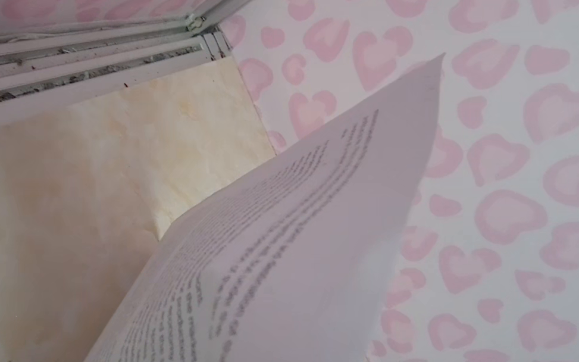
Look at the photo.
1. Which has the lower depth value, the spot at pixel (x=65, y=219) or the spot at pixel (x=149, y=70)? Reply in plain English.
Weighing the spot at pixel (x=65, y=219) against the spot at pixel (x=149, y=70) for camera distance, the nearer is the spot at pixel (x=65, y=219).
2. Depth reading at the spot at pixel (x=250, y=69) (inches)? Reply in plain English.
Measured from the camera, the spot at pixel (x=250, y=69) is 24.4 inches away.
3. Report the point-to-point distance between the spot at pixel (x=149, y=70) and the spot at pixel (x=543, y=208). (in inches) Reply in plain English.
In the real scene, the spot at pixel (x=149, y=70) and the spot at pixel (x=543, y=208) are separated by 19.9 inches, point to point.
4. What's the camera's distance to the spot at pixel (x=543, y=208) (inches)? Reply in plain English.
The distance between the lens and the spot at pixel (x=543, y=208) is 22.6 inches.
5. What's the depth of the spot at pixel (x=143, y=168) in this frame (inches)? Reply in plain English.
The spot at pixel (x=143, y=168) sits 14.5 inches from the camera.
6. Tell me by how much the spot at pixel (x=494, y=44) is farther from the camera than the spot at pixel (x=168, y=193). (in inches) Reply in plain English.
The spot at pixel (x=494, y=44) is more remote from the camera than the spot at pixel (x=168, y=193) by 5.4 inches.
